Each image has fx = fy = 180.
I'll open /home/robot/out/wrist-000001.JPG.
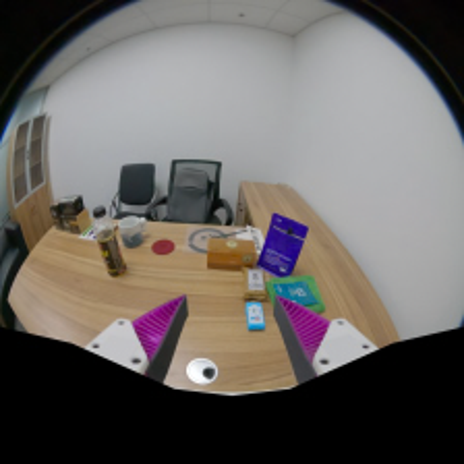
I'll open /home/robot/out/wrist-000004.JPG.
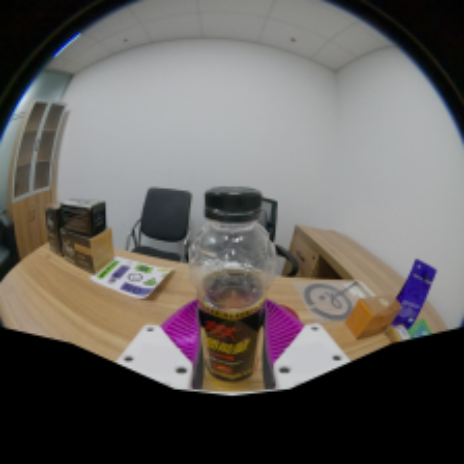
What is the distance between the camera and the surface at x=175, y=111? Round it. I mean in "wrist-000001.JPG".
Around 5 ft.
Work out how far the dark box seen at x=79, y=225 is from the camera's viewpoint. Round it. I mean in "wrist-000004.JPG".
Around 1 ft.
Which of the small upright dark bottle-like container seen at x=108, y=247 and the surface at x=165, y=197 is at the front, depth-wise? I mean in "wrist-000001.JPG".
The small upright dark bottle-like container seen at x=108, y=247.
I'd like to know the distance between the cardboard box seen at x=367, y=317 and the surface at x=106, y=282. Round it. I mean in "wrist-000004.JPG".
Around 2 ft.
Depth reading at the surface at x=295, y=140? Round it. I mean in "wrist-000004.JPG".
Around 5 ft.
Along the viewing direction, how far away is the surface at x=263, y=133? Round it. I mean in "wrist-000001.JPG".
Around 5 ft.
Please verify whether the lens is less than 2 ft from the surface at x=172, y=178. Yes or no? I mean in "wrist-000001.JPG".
No.
